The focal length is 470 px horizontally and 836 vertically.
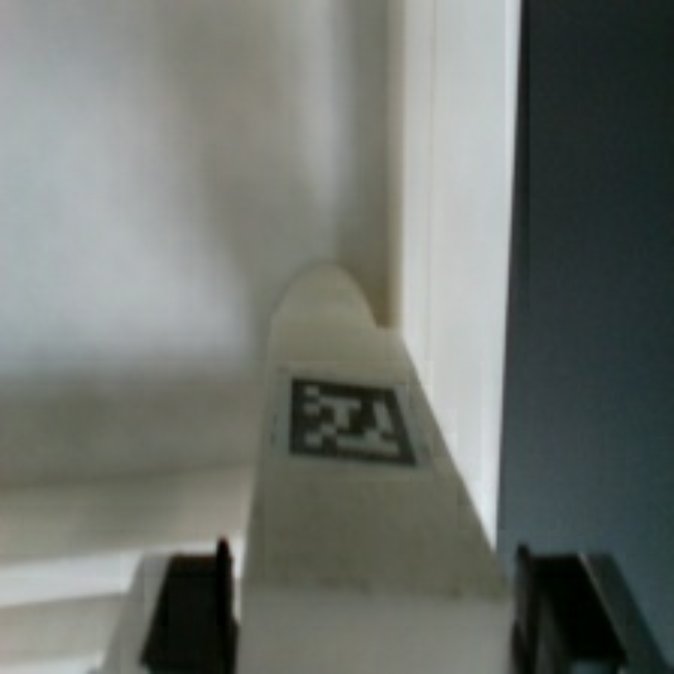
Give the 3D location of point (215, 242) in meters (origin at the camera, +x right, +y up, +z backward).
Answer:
(-0.037, 0.015, -0.138)

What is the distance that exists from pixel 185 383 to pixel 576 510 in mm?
134

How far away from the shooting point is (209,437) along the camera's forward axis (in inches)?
5.75

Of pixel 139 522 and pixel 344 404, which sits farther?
pixel 139 522

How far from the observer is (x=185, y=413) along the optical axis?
0.473 ft

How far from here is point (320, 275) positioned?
0.138 meters

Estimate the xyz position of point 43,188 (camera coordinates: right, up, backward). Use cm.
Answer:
(-8.2, 2.2, -13.1)

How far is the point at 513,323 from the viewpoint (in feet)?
0.503

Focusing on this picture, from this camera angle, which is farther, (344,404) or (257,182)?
(257,182)

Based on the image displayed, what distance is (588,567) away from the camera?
0.280 feet

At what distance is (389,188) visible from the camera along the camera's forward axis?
0.137m

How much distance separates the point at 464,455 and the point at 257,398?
2.46 inches

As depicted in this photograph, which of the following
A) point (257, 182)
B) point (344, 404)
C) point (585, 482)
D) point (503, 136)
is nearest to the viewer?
point (344, 404)

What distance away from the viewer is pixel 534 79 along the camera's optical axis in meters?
0.142

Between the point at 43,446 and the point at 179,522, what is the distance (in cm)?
4.3

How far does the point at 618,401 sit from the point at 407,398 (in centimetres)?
10.8

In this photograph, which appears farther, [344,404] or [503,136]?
[503,136]

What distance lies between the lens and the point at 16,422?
0.139 m

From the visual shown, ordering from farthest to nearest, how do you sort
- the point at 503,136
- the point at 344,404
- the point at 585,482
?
the point at 585,482 → the point at 503,136 → the point at 344,404

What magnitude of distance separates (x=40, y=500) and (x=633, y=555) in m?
0.198

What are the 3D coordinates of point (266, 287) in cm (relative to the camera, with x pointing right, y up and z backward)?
(-2.2, 0.7, -14.1)

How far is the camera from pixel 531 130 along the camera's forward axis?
0.144m

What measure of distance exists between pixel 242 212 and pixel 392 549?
91 millimetres
